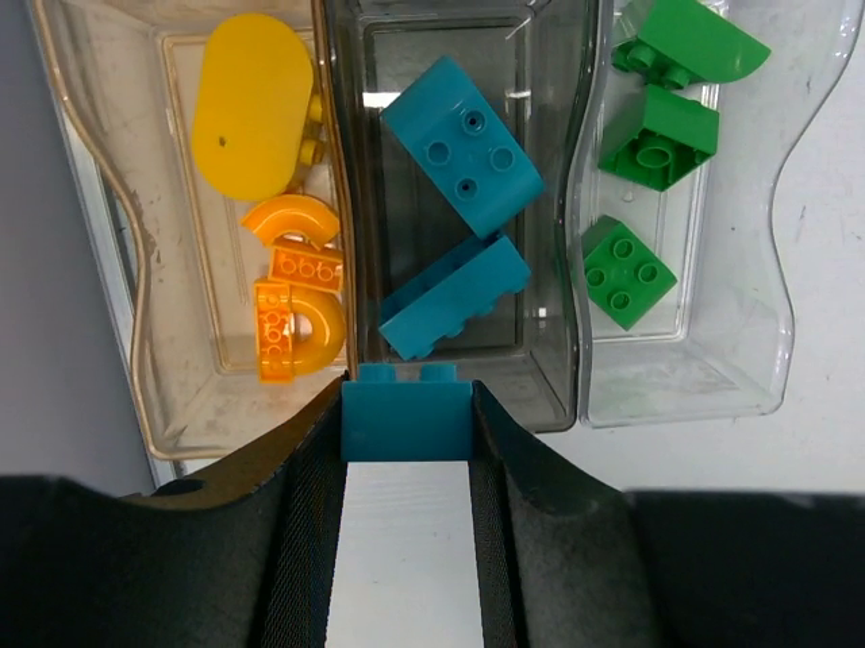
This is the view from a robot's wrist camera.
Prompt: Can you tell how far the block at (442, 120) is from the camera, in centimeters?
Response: 18.3 cm

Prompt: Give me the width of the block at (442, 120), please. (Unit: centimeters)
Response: 3.1 cm

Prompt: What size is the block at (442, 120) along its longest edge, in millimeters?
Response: 59 mm

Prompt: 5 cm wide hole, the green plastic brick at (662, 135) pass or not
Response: yes

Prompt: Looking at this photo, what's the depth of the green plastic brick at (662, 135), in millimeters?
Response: 193 mm

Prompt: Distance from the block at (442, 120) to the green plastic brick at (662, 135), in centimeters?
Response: 8.2 cm

